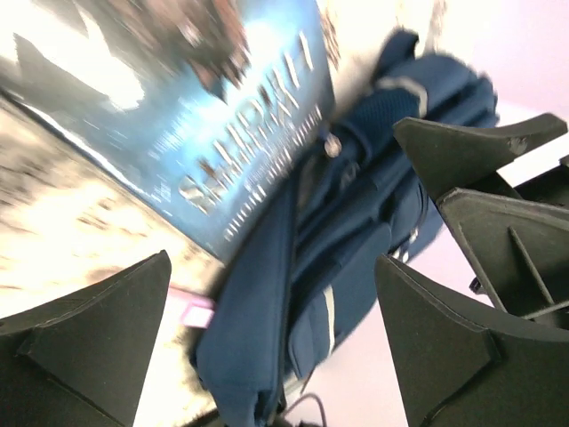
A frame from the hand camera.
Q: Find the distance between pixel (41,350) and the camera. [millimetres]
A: 71 mm
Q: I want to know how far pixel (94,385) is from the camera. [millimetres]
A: 91 mm
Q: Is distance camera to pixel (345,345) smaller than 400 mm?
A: No
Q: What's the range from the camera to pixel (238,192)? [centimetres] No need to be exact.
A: 22 cm
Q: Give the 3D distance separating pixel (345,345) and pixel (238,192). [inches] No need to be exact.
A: 28 in
